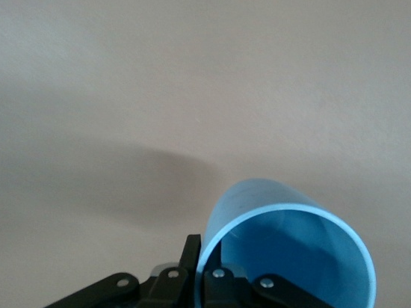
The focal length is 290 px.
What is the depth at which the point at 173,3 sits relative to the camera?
10.64 inches

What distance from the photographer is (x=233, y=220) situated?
0.121 meters

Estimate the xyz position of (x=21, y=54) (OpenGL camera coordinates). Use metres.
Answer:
(-0.167, 0.091, -0.271)

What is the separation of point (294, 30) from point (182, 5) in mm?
111

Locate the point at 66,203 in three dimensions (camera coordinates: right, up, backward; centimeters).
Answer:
(-13.8, -4.8, -29.3)

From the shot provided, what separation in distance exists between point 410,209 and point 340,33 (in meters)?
0.207

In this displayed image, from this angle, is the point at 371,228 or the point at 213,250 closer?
the point at 213,250

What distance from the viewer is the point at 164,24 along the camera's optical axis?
27.2 cm

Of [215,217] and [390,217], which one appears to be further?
[390,217]

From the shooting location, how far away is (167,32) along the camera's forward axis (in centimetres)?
27.4

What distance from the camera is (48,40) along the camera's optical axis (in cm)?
27.0

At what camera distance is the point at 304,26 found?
0.278 metres

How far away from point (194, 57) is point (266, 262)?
0.193 m

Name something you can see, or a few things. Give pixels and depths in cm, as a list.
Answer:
- blue cup (300, 271): 17.6 cm

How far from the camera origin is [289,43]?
0.918 ft

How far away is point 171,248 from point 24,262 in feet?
0.483

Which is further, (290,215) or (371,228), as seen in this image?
(371,228)

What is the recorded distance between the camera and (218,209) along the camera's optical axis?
0.613 feet
